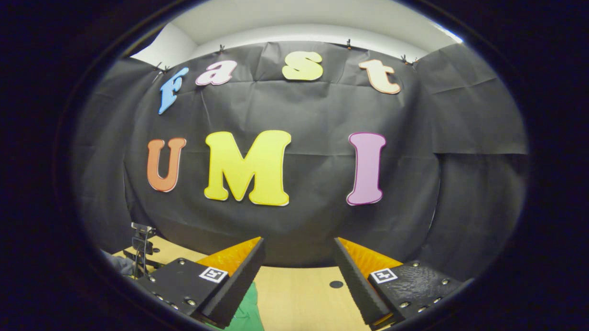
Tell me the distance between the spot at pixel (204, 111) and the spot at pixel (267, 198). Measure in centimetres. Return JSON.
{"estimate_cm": 54.1}
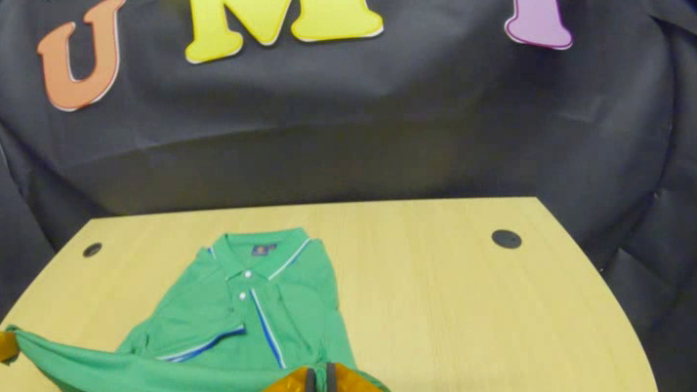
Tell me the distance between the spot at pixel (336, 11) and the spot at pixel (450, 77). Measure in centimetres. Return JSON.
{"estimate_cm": 23.4}
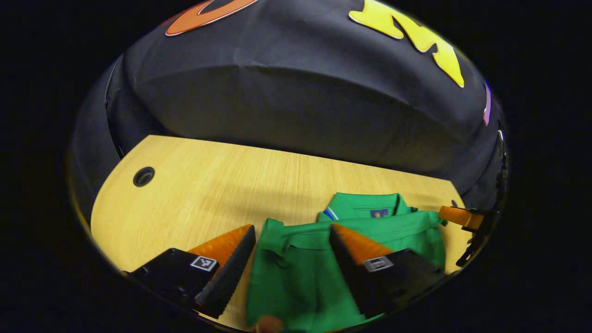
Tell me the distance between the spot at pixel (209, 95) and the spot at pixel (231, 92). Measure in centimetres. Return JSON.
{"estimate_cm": 4.5}
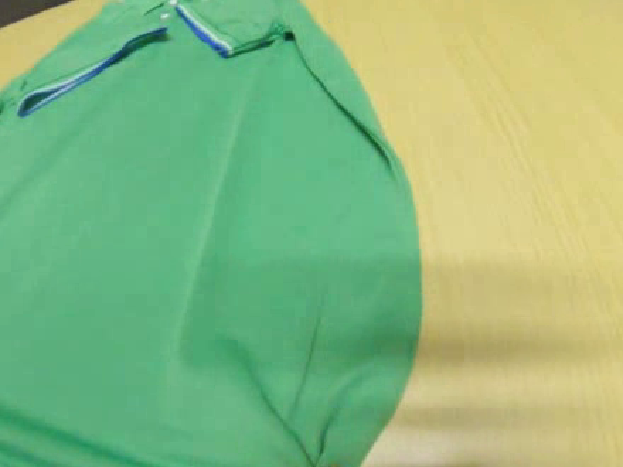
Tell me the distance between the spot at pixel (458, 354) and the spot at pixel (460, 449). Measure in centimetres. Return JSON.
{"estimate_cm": 4.0}
